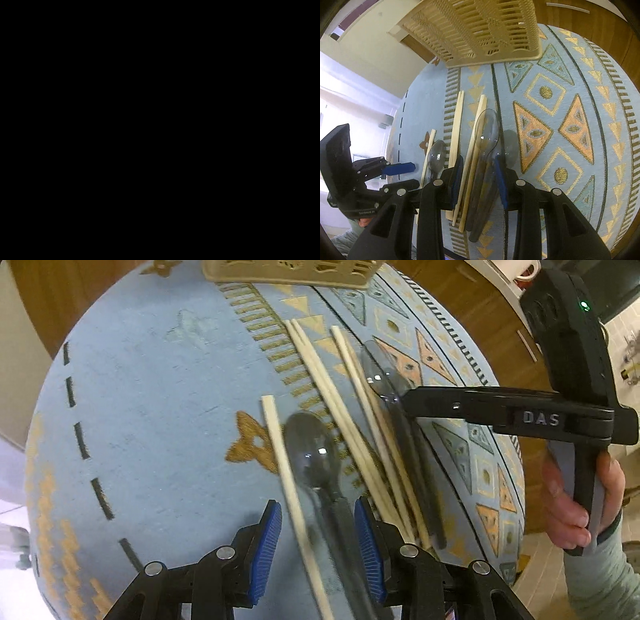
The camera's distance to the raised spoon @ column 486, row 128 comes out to 16.2 cm.
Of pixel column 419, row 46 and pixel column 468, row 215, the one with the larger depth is pixel column 419, row 46.
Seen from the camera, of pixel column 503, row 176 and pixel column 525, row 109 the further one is pixel column 525, row 109.
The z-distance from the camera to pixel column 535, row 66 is 15.0 cm.
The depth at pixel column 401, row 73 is 46.0 cm.
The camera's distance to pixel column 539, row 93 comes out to 14.1 cm.
